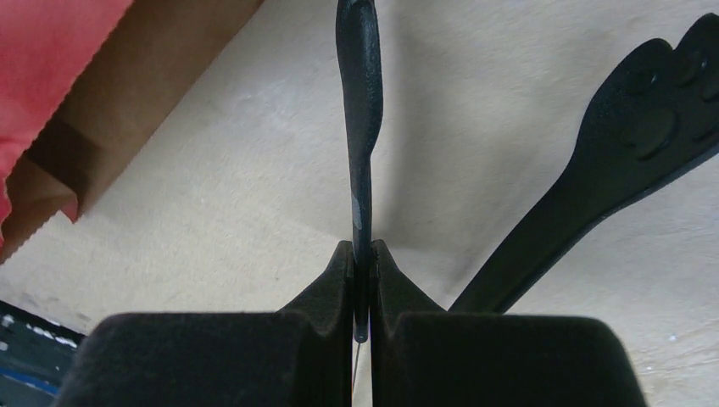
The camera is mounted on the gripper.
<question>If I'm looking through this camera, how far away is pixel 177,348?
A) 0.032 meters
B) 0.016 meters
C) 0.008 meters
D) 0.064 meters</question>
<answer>A) 0.032 meters</answer>
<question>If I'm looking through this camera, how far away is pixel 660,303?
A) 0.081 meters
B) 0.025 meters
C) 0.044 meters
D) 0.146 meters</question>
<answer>D) 0.146 meters</answer>
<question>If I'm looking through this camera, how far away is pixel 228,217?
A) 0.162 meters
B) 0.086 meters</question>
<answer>A) 0.162 meters</answer>
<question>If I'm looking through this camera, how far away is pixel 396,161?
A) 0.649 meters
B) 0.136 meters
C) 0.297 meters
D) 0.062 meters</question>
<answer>B) 0.136 meters</answer>
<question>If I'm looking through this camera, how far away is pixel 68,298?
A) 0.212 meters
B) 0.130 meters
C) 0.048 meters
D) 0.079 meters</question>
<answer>A) 0.212 meters</answer>
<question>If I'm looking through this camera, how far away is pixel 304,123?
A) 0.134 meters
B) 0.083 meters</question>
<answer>A) 0.134 meters</answer>
